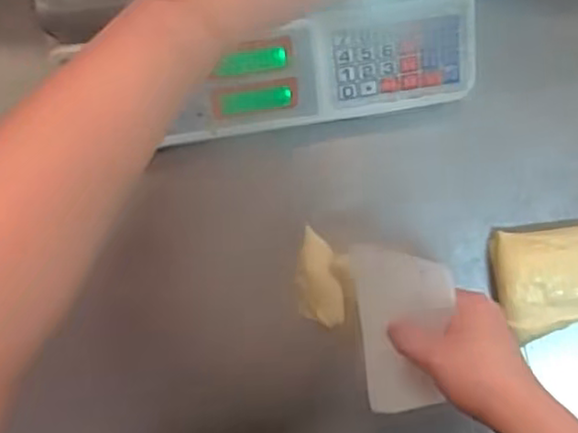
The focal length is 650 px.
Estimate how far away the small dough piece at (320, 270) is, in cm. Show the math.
Edge pixels: (309, 225), (323, 326)
True size: about 9.0 cm
Size in the image = sqrt((323 - 309)^2 + (326 - 225)^2) = 102 px
Depth = focal length * true size / size in the image = 650 * 9.0 / 102 = 57.4 cm
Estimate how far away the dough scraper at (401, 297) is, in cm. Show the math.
Edge pixels: (374, 243), (401, 412)
True size: about 13.2 cm
Size in the image = sqrt((401 - 374)^2 + (412 - 243)^2) = 171 px
Depth = focal length * true size / size in the image = 650 * 13.2 / 171 = 50.2 cm
